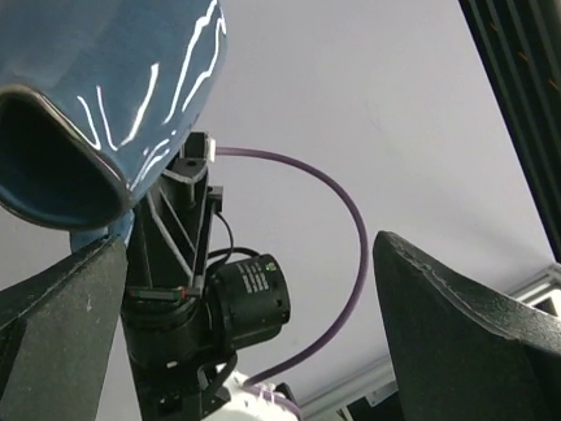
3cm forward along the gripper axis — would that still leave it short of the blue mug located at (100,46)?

yep

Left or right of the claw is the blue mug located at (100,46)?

It's left for the blue mug located at (100,46).

